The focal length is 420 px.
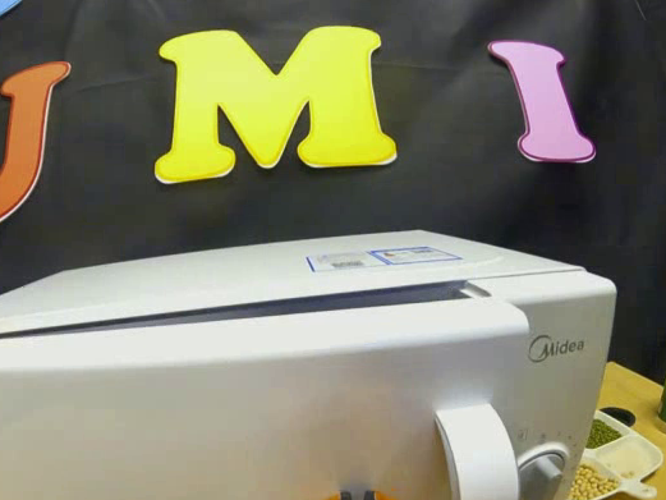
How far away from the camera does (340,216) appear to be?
605 millimetres

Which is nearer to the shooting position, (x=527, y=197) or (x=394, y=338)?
(x=394, y=338)

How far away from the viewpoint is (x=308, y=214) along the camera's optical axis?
59.7 centimetres

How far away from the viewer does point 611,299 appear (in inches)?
6.28

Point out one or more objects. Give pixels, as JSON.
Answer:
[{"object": "microwave oven", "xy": [269, 279]}]

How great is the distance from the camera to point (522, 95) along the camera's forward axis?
640 millimetres

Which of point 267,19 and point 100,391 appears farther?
point 267,19

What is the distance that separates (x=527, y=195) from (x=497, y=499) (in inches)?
25.09

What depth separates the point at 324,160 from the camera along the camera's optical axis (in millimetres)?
602

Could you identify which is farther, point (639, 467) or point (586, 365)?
point (639, 467)

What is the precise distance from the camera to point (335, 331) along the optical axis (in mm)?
128

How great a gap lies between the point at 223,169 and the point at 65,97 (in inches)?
12.09

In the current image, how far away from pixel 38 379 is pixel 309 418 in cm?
10.2

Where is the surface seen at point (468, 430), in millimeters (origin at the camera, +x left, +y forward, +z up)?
(-47, 124, -70)

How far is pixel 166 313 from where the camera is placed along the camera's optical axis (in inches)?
6.09

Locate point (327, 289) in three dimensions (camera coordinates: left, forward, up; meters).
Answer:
(0.002, 0.175, -0.019)

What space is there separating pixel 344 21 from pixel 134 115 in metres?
0.38

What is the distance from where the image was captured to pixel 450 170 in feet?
2.06
